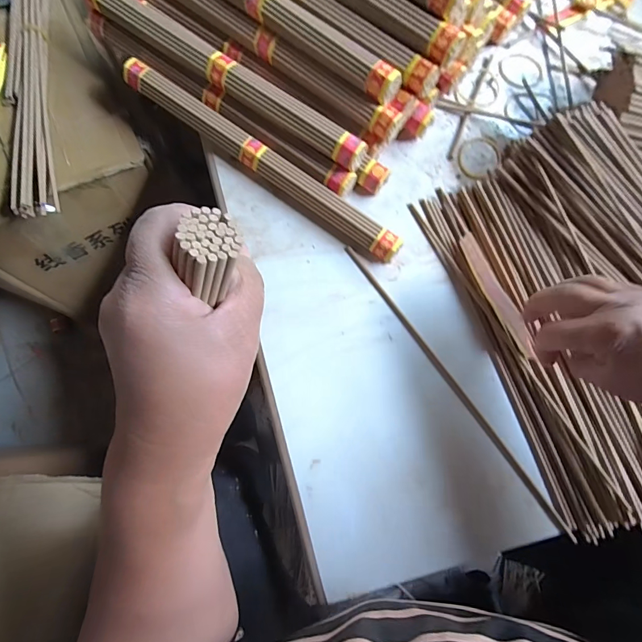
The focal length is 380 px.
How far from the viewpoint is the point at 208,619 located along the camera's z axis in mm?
208

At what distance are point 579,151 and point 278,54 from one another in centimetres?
28.4

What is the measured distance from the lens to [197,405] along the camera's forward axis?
6.11 inches

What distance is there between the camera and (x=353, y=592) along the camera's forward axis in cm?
30.0

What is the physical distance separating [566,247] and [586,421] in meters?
0.15

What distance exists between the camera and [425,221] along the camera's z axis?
0.39m

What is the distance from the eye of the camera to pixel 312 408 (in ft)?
1.10

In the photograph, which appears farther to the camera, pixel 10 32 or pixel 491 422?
pixel 10 32

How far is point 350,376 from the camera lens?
13.67 inches

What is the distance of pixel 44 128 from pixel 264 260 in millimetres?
289

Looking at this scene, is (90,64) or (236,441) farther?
(236,441)

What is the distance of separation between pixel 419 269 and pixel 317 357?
5.14 inches

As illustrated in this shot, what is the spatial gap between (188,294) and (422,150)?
1.138 ft

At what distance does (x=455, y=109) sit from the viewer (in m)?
0.43

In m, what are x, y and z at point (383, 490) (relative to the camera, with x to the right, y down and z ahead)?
(0.053, 0.148, 0.325)

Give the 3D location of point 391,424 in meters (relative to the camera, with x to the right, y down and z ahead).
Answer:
(0.062, 0.094, 0.340)

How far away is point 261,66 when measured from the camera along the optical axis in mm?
397

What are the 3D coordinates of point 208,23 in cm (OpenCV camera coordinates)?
(-11.2, -29.0, 40.0)

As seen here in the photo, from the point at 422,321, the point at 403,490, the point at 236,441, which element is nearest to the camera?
the point at 403,490

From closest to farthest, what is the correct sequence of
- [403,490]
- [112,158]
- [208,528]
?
[208,528], [403,490], [112,158]

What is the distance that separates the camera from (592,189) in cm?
36.0

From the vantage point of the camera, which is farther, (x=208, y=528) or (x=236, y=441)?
(x=236, y=441)

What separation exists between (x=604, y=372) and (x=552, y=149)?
0.679 ft
